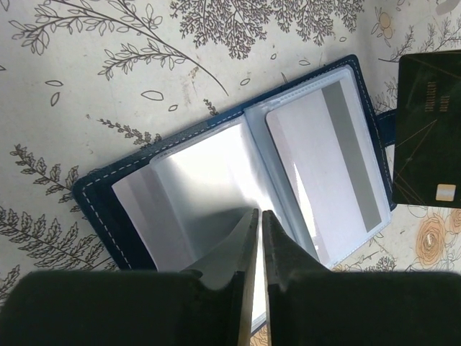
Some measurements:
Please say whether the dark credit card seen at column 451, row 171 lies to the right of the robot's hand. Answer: yes
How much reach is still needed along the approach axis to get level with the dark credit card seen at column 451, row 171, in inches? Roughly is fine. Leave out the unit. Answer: 1
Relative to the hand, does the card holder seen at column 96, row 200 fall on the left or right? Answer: left
